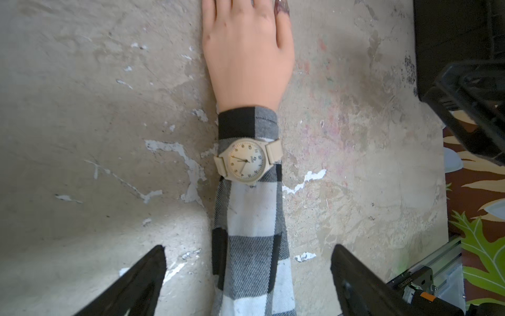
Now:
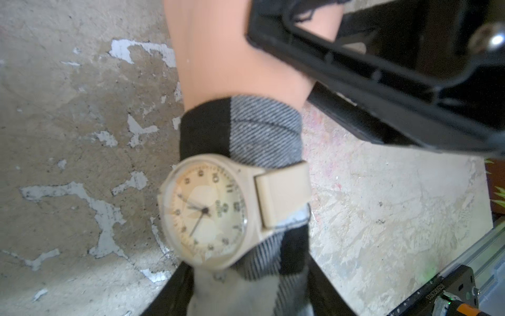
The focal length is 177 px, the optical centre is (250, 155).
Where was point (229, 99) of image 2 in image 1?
moved
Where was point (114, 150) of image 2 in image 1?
[205, 124]
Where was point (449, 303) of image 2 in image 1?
[414, 291]
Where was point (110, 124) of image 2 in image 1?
[205, 105]
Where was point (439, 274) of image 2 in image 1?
[408, 270]
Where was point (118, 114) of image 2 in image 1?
[210, 99]
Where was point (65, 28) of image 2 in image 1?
[186, 32]
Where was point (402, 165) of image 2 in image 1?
[389, 177]
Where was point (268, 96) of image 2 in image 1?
moved
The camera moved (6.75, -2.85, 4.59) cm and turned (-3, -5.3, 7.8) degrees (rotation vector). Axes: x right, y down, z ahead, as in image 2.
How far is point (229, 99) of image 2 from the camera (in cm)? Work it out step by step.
Match in image 1: it moved, so can't triangulate
Depth by eye ≈ 6.6 cm
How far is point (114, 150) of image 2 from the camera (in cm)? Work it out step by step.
Match in image 1: (205, 124)
Lens distortion: small
Corrected for the turn = (205, 124) rotated by (3, 5.3, -7.8) degrees = (217, 120)
Shift in x = 217 - 114 = 103 px
Pixels from centre = 217 - 250 = -33 px
Depth = (focal length × move right - pixels from centre × move ahead) / shift = (177 × 6.75 - (-33) × 4.59) / 103 = (1194.75 - (-151.47)) / 103 = 1346.22 / 103 = 13.1 cm
